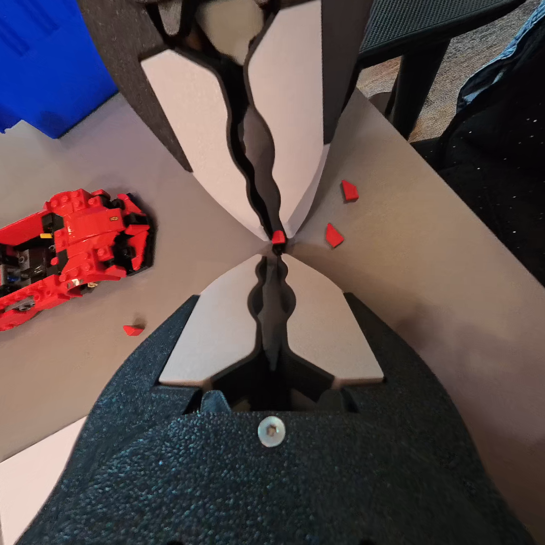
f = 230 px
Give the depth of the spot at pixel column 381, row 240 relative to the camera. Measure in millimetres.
about 143 millimetres
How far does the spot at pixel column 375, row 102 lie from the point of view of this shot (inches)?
about 39.0 inches
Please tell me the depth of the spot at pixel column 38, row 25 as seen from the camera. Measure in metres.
about 0.154 metres
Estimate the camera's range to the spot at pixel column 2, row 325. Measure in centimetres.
about 15.3 centimetres
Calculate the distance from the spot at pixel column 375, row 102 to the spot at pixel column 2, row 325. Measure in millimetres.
about 1299 millimetres
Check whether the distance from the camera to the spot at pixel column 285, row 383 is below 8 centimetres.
no
